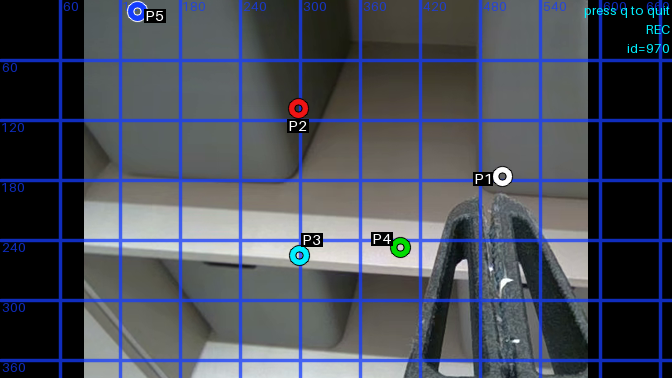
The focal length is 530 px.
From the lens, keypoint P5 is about 50.3 centimeters away.
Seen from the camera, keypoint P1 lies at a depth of 55.9 centimeters.
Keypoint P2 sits 63.1 centimeters from the camera.
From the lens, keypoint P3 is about 57.1 centimeters away.
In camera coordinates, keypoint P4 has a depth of 55.8 centimeters.
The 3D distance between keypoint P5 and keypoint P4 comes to 31.7 centimeters.
